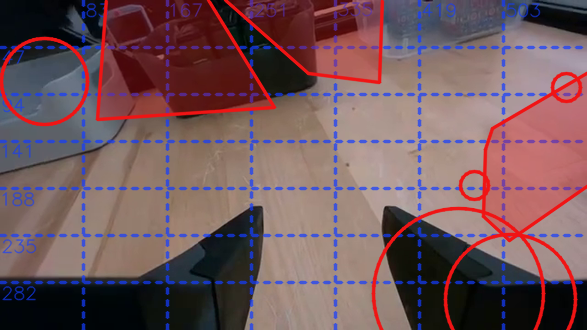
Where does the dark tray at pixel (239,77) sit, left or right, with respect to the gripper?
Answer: Left
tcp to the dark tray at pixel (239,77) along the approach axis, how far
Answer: 23.9 cm
